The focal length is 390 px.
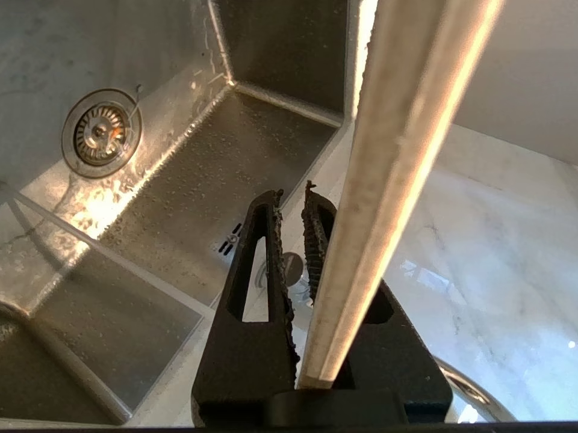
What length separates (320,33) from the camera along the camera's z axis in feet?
1.612

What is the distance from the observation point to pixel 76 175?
0.452 meters

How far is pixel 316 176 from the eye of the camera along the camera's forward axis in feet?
1.855

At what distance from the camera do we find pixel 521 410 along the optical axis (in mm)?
489

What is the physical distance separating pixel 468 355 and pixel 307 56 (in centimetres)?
45.2

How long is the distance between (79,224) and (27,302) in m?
0.114

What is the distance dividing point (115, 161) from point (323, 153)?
294 millimetres

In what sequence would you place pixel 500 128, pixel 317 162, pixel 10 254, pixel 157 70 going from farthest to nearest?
pixel 500 128 → pixel 317 162 → pixel 157 70 → pixel 10 254

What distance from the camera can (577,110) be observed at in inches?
23.39

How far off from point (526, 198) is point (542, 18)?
0.257 metres

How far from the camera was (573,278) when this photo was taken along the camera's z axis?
56.7 centimetres

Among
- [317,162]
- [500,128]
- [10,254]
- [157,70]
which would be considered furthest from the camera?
[500,128]

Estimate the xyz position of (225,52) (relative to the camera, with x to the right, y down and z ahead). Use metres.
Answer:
(-0.098, -0.251, 0.584)

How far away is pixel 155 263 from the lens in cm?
49.9

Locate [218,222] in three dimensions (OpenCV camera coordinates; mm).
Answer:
(-98, 9, 526)

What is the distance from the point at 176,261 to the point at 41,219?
0.169m

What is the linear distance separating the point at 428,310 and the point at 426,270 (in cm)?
6.0

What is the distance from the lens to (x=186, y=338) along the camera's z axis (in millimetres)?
454

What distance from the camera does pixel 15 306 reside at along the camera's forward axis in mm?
439

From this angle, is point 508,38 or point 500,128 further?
point 500,128

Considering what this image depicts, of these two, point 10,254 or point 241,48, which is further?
point 241,48

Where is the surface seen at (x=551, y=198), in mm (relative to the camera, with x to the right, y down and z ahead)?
(407, -28, 632)
